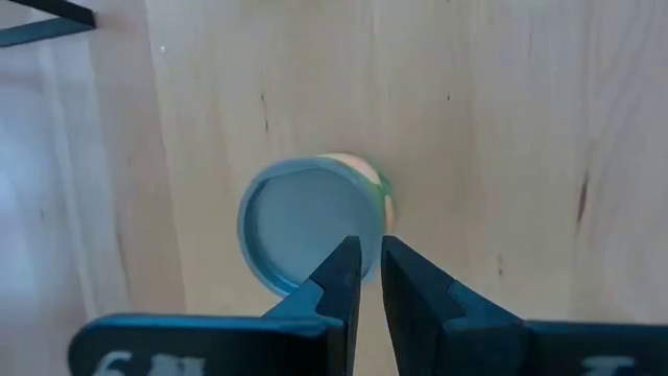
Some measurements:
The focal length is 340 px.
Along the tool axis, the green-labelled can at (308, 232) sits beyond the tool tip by 3.2 cm.
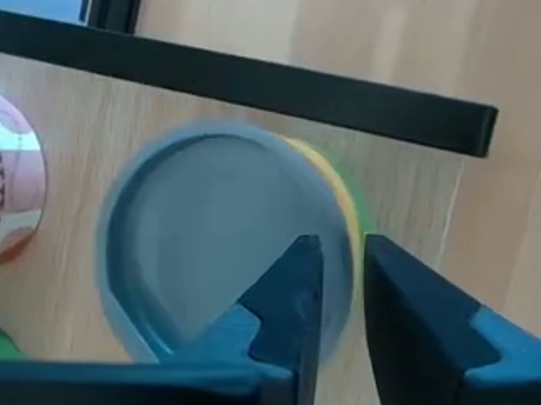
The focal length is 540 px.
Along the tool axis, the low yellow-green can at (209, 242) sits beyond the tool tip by 2.1 cm.
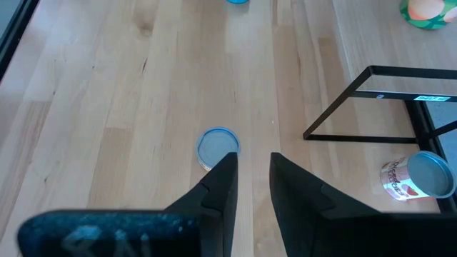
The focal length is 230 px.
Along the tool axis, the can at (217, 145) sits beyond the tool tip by 21.0 cm.
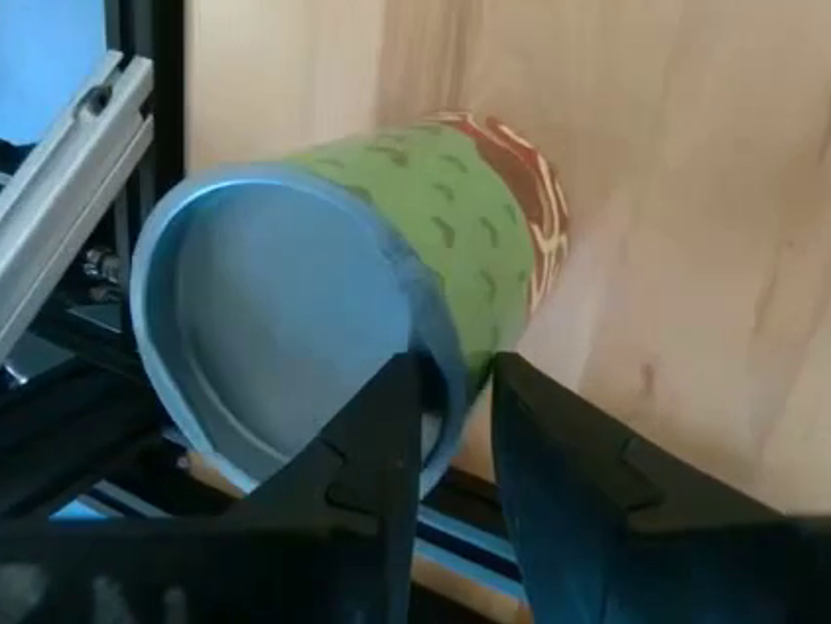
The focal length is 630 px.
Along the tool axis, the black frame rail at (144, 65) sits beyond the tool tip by 11.6 cm.
